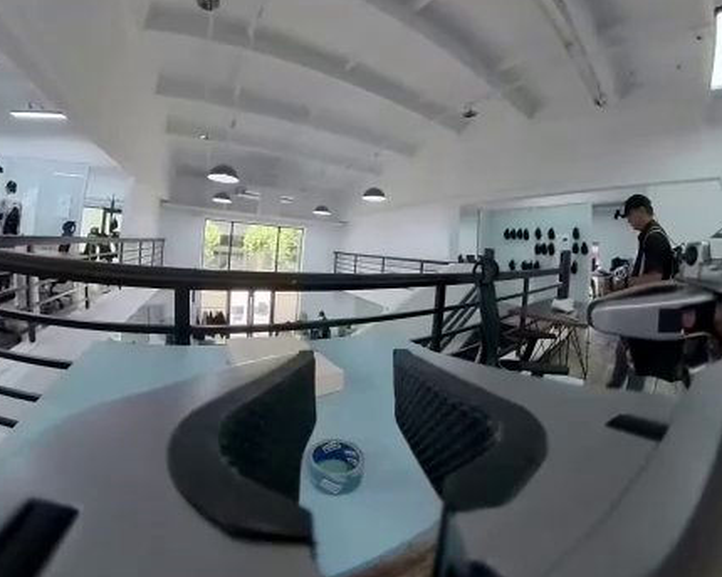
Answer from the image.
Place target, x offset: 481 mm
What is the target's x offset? The target's x offset is 481 mm.
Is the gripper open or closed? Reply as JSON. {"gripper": "open"}
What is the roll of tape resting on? A light blue surface
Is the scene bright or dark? Bright, with daylight from windows
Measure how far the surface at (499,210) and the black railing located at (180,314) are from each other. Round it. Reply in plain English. About 6.8 m.
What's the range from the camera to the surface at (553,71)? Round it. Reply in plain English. Estimated at 2.1 m.
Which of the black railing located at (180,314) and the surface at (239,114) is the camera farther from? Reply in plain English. The farther one is the surface at (239,114).
